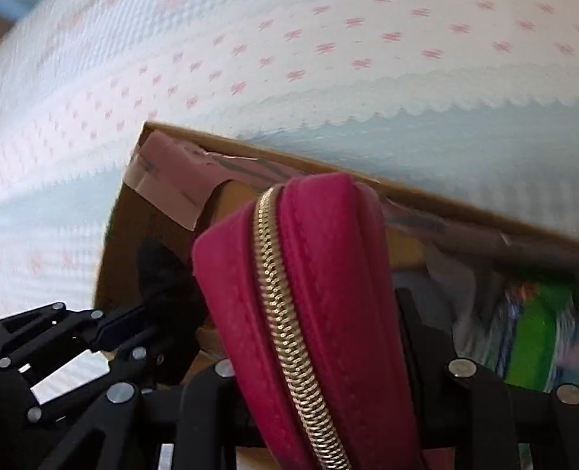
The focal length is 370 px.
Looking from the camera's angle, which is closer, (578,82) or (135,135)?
(578,82)

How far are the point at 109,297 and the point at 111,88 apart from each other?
0.324 meters

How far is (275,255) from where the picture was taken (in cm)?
7.0

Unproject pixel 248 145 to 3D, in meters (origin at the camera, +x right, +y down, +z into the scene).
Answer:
(-0.023, -0.048, 0.196)

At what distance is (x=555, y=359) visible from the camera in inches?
5.85

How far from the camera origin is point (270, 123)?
310 millimetres

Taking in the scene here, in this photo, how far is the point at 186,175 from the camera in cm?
28.1

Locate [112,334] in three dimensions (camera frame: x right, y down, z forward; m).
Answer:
(-0.082, 0.047, 0.151)

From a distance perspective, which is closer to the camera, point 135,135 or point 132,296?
point 132,296

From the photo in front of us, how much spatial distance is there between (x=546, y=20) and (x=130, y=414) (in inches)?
14.59

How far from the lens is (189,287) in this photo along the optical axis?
0.579 ft

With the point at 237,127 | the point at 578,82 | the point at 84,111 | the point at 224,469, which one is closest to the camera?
the point at 224,469

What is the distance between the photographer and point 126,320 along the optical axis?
0.155 metres

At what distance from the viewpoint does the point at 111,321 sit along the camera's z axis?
0.501ft

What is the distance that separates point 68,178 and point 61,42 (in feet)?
1.111

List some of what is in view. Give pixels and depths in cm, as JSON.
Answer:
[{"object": "black cloth", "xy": [157, 271], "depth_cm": 17.2}, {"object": "magenta zip pouch", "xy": [317, 335], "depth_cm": 6.6}]

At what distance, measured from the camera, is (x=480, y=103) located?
0.783 feet

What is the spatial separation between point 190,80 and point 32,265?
0.368 m
